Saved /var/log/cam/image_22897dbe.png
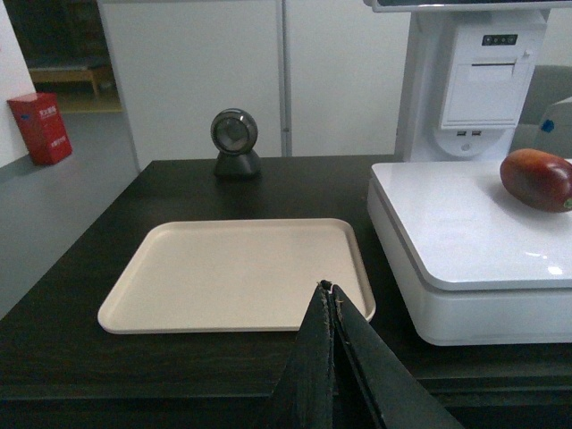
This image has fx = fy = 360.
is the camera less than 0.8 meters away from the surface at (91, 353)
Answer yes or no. yes
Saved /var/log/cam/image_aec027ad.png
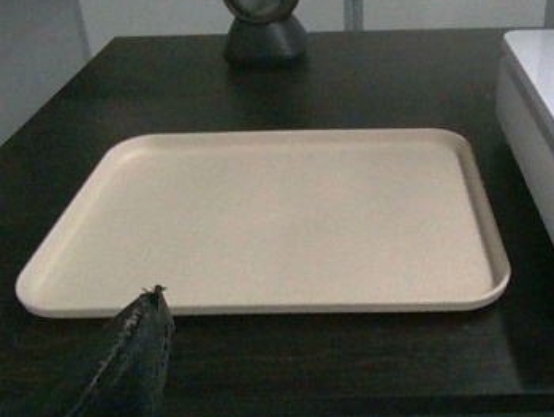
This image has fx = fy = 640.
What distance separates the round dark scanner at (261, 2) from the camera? 0.715 meters
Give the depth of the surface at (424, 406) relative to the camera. 0.328 meters
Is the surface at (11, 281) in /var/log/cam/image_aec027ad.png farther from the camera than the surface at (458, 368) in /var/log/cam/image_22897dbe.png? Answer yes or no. yes
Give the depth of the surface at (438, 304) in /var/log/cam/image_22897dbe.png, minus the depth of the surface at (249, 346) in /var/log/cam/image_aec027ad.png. -0.054 meters
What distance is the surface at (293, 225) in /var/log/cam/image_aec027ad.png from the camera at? 0.461 meters
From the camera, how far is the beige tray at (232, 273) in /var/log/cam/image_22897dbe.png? 0.467 meters
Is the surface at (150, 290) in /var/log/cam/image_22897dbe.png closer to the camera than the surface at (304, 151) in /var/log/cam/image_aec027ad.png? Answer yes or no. yes
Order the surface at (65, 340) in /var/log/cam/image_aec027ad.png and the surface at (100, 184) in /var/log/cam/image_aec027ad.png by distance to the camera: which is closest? the surface at (65, 340) in /var/log/cam/image_aec027ad.png
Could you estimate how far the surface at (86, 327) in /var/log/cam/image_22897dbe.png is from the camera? 0.395 meters
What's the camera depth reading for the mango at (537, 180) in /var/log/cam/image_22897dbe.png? 0.386 meters
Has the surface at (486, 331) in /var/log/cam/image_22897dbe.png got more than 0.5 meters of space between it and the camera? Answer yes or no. no
